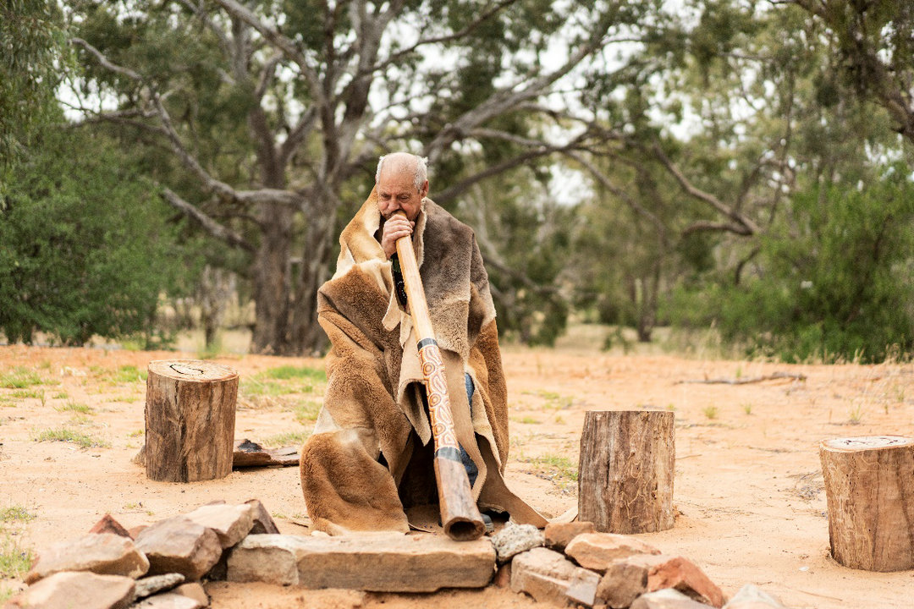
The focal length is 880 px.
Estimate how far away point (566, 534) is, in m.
3.461
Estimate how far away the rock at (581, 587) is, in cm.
317.0
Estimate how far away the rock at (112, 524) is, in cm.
313.5
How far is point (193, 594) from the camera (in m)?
3.082
